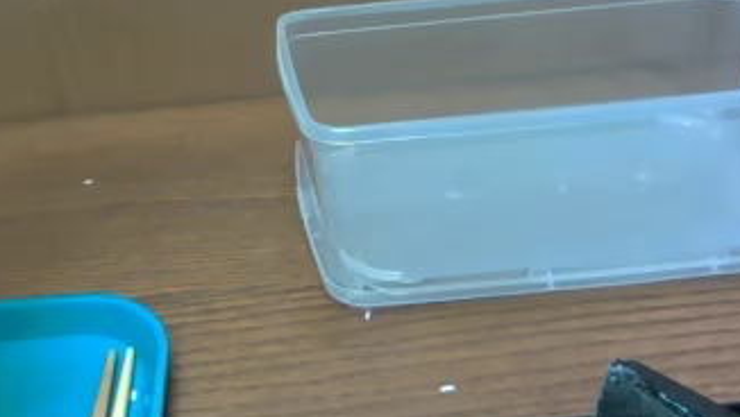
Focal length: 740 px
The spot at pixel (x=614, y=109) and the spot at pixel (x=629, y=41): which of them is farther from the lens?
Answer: The spot at pixel (x=629, y=41) is further away.
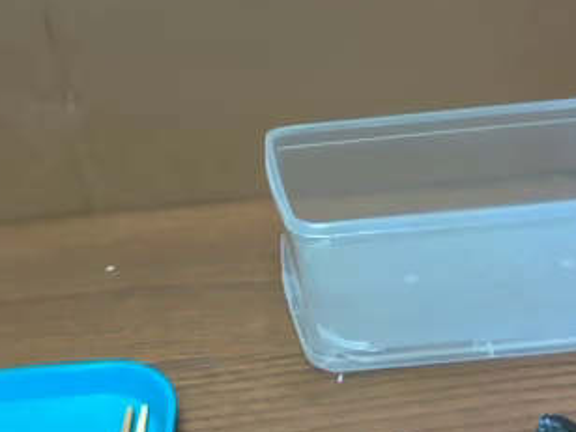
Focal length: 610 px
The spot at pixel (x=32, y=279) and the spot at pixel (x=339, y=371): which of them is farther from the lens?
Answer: The spot at pixel (x=32, y=279) is further away.
